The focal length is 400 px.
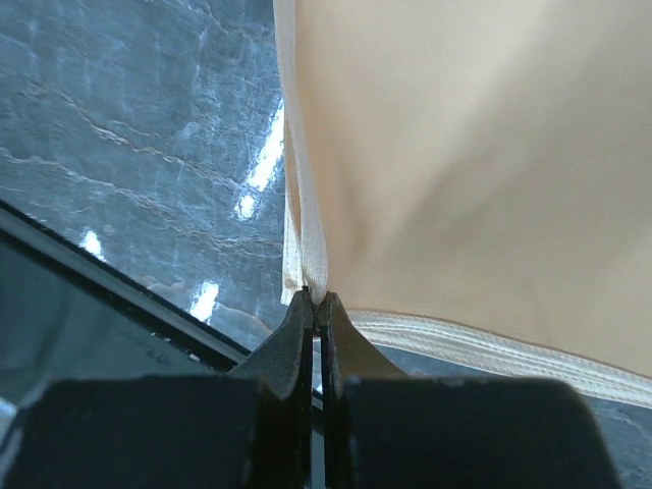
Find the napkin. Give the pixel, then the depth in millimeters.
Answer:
(479,153), 139 millimeters

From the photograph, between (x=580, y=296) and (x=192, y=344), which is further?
(x=192, y=344)

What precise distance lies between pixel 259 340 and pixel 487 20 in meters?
0.16

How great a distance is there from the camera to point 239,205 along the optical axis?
0.570 feet

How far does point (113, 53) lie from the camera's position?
162mm

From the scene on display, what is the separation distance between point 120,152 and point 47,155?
4.1 centimetres

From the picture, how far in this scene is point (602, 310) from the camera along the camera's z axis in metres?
0.15

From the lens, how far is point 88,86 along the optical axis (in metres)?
0.17

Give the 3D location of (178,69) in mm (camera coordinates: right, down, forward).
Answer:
(-58, -70, 158)

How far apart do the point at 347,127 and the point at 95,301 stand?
0.17m

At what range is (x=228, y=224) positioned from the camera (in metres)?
0.18

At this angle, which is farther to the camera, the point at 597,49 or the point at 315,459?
the point at 597,49

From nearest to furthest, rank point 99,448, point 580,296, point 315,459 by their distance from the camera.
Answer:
point 99,448, point 315,459, point 580,296

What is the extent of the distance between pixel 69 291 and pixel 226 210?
4.35 inches

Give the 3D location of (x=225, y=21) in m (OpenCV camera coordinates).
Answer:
(-0.037, -0.084, 0.148)

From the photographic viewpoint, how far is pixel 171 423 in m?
0.03

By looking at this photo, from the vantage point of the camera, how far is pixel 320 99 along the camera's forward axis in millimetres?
146

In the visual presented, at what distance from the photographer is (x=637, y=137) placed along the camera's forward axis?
126mm
